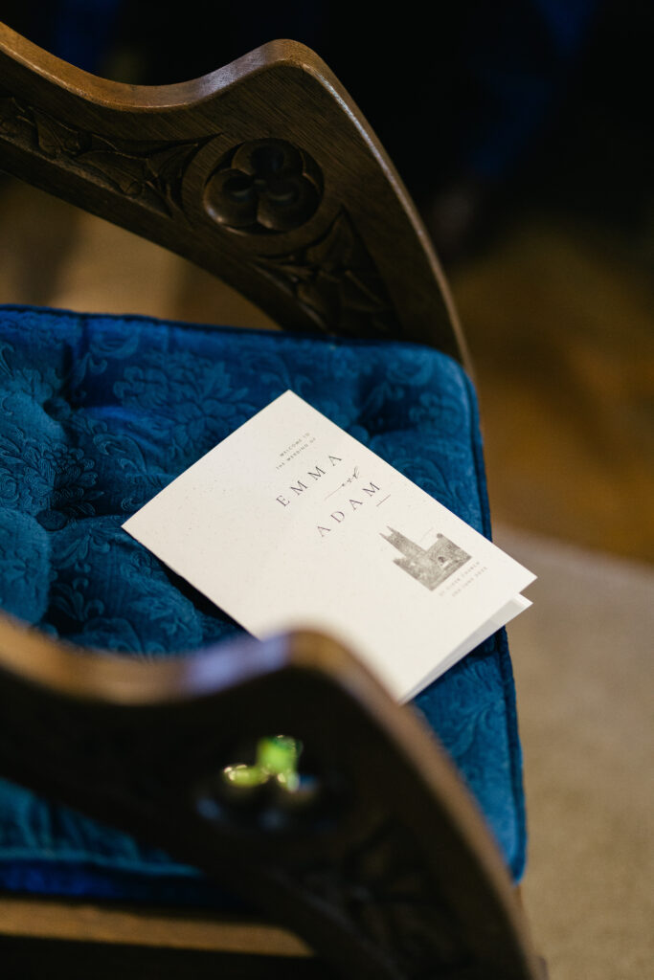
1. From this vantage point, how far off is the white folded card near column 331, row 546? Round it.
The distance between the lens and the white folded card near column 331, row 546 is 79 cm.
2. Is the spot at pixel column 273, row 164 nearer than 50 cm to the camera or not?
no
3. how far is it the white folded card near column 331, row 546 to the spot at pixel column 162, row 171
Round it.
distance from the white folded card near column 331, row 546 to the spot at pixel column 162, row 171 is roughly 27 cm
